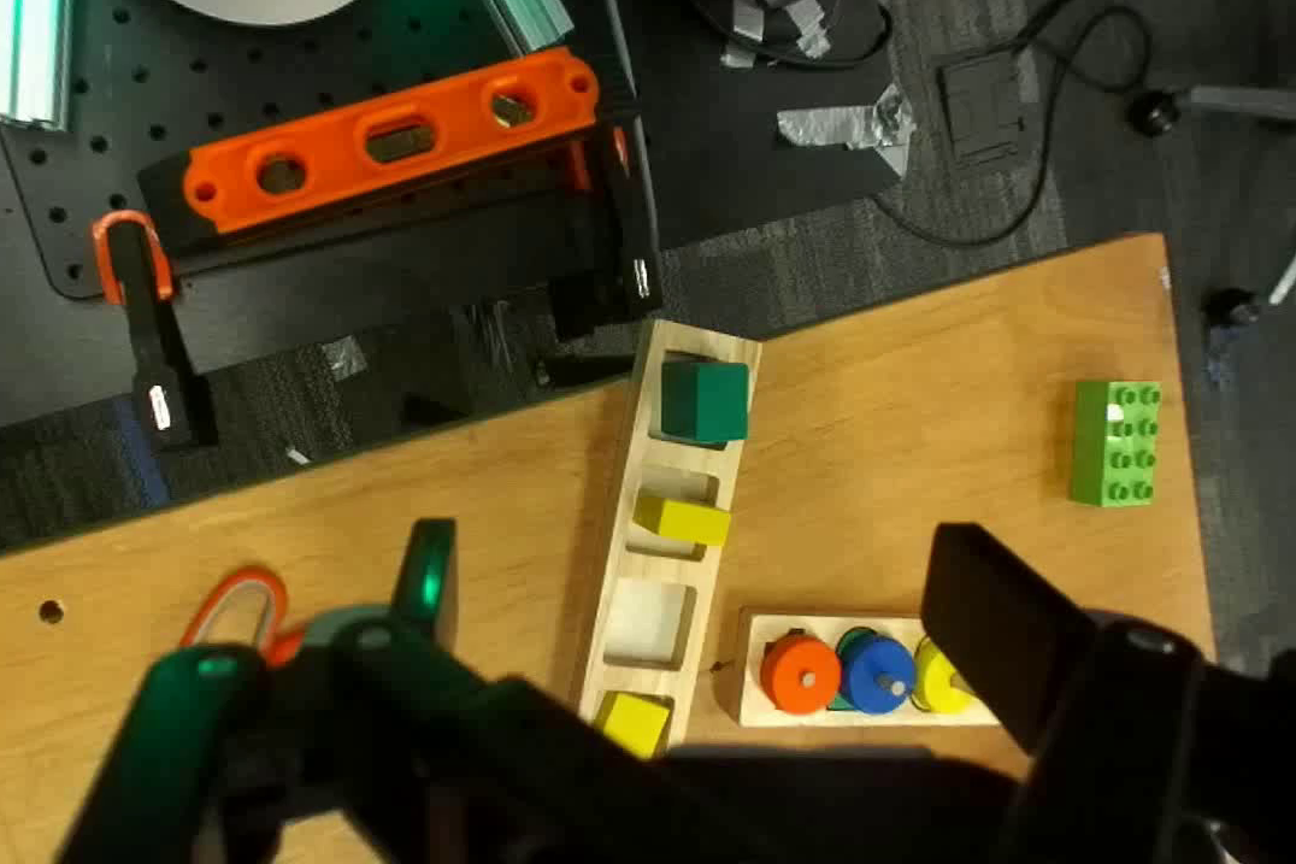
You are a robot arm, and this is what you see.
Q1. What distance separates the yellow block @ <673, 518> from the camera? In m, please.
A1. ~0.377 meters

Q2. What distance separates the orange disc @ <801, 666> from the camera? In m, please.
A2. ~0.407 meters

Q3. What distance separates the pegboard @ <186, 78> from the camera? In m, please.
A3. ~0.423 meters

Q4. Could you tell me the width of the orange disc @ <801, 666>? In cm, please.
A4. ~3.7 centimeters

